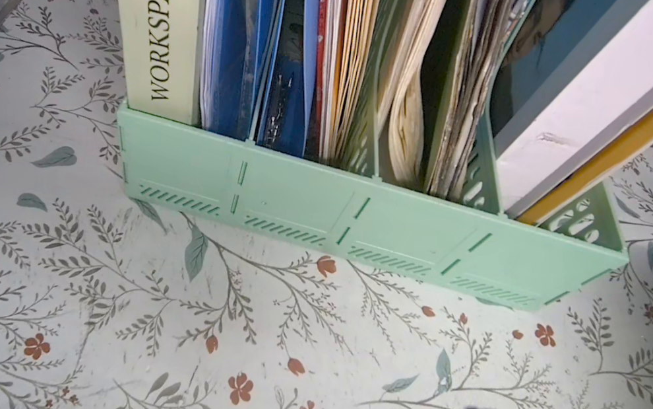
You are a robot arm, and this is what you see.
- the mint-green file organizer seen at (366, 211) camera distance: 29.6 cm
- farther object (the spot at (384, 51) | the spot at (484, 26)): the spot at (384, 51)
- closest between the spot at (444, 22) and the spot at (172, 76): the spot at (172, 76)
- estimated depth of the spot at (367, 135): 30.8 cm
